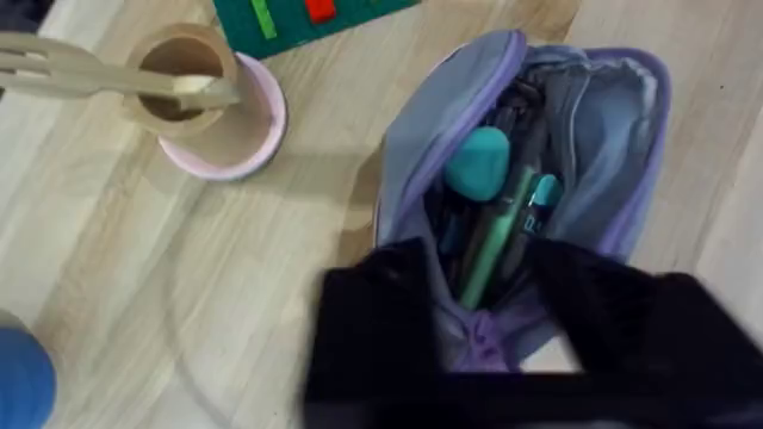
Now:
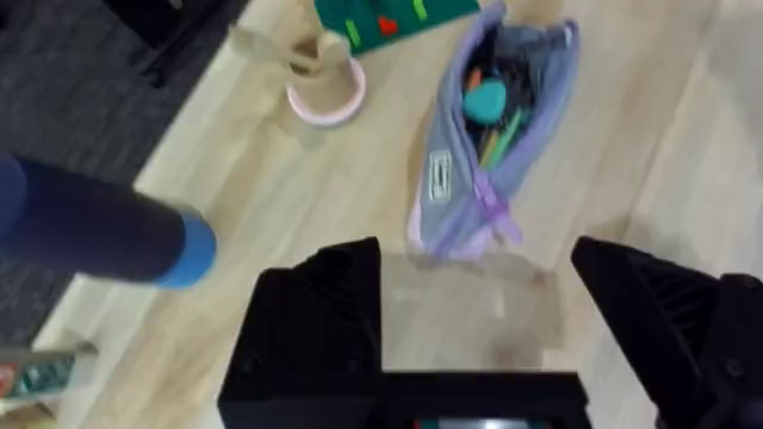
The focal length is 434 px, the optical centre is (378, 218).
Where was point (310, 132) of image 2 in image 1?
[198, 186]
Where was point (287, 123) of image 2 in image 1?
[160, 169]
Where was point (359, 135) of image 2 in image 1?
[277, 192]
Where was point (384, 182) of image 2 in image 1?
[318, 271]
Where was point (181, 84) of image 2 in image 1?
hidden
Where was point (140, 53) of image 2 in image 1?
out of view
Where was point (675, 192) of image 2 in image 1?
[725, 285]
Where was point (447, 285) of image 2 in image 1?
out of view
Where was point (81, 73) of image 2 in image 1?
out of view
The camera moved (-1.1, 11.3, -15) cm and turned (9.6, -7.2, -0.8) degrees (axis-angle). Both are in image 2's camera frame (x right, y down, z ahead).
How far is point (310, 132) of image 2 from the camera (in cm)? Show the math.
Same point in image 1: (198, 186)
Lens distortion: small
Corrected for the turn = (198, 186) rotated by (-9.6, 7.2, 0.8) degrees = (259, 257)
Shift in y = 257 - 132 = 125 px
Pixels from centre = 257 - 218 = 39 px
Depth = (focal length * move down - pixels from centre * move ahead) / shift = (434 * 11.3 - 39 * (-15)) / 125 = (4904.2 - (-585)) / 125 = 5489.2 / 125 = 43.9 cm
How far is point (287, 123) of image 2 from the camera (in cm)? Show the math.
Same point in image 1: (160, 169)
Lens distortion: small
Corrected for the turn = (160, 169) rotated by (-9.6, 7.2, 0.8) degrees = (226, 240)
Shift in y = 240 - 123 = 117 px
Pixels from centre = 240 - 218 = 22 px
Depth = (focal length * move down - pixels from centre * move ahead) / shift = (434 * 11.3 - 22 * (-15)) / 117 = (4904.2 - (-330)) / 117 = 5234.2 / 117 = 44.7 cm
